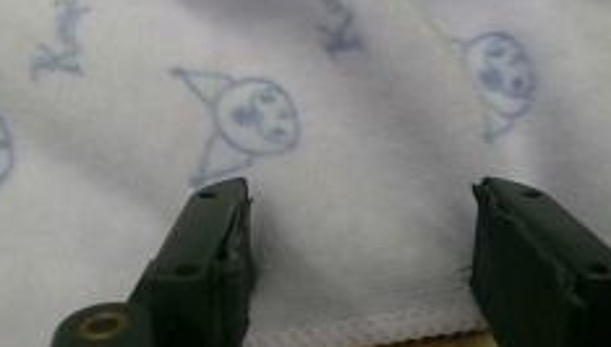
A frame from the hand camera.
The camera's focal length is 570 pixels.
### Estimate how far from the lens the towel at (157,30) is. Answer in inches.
5.8in.

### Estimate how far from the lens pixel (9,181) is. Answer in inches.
5.2in.

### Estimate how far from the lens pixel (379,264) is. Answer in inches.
4.6in.

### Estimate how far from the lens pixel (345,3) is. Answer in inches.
5.3in.

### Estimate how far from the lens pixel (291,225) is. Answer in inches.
4.8in.

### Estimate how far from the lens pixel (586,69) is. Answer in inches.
5.3in.

